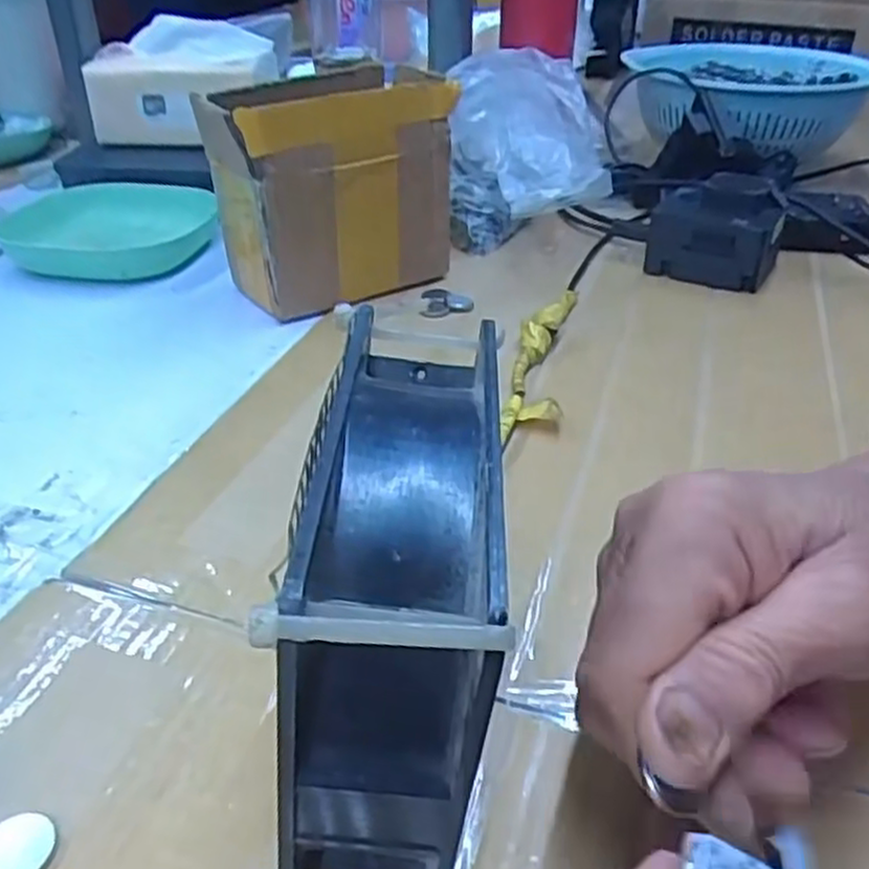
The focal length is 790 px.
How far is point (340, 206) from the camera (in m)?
0.447
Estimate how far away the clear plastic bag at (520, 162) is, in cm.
56.5
